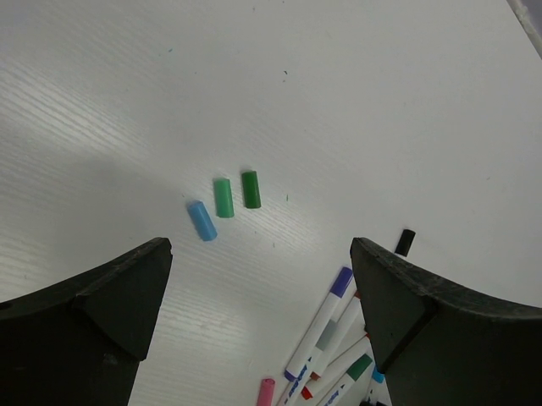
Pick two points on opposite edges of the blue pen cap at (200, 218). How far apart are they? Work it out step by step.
True span ≈ 3.3 cm
Endpoints: (193, 202), (211, 240)
Span in the image = √((211 − 193)² + (240 − 202)²) = 42 px
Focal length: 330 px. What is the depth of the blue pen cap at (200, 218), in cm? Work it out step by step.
Depth = focal length × true span ÷ span in the image = 330 × 3.3 ÷ 42 = 25.9 cm
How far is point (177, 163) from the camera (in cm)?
24.8
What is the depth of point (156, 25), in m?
0.23
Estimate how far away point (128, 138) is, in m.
0.23
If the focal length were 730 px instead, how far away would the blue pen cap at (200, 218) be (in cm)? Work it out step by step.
Depth = focal length × true span ÷ span in the image = 730 × 3.3 ÷ 42 = 57.4 cm
